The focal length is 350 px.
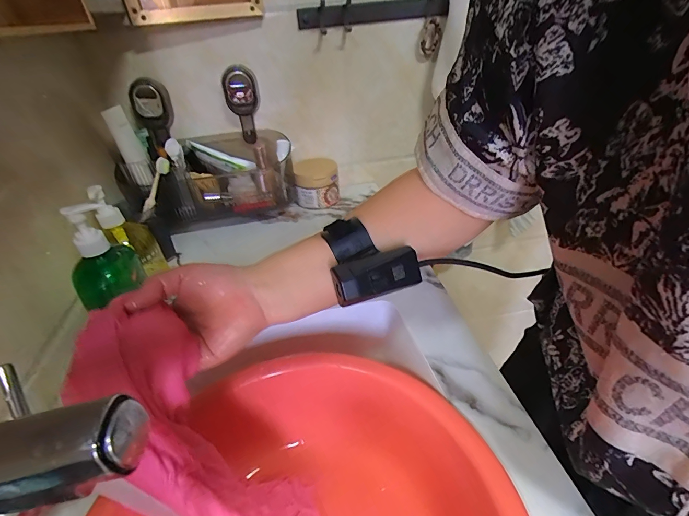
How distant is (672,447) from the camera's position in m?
0.200

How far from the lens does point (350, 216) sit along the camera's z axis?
13.19 inches

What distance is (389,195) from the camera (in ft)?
1.097

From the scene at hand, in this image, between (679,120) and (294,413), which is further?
(294,413)

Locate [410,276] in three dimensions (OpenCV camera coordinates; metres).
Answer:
(0.053, 0.015, 0.283)

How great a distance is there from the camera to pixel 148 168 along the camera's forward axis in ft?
2.028

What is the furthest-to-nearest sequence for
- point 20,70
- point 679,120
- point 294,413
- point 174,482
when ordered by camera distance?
1. point 20,70
2. point 294,413
3. point 174,482
4. point 679,120

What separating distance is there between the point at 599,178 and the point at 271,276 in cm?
24.1

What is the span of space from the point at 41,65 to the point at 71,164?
281mm

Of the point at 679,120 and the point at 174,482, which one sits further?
the point at 174,482

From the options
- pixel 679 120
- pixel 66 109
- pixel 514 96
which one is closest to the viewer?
pixel 679 120

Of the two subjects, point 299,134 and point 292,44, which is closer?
point 292,44

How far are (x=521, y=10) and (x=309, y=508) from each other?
45.0cm

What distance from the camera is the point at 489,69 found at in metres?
0.234

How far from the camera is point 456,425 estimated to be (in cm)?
35.7

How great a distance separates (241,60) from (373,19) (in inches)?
10.01

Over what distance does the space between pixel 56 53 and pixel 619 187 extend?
0.742 meters

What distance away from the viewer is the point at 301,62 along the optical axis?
2.169ft

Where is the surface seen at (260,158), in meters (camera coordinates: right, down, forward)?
(-0.155, -0.184, 0.646)

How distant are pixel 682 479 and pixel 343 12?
2.368ft

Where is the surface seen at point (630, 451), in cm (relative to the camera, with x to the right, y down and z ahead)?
(17.4, 11.8, 21.5)

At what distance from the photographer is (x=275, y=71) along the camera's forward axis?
0.668m

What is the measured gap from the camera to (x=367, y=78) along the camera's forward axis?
0.704 meters
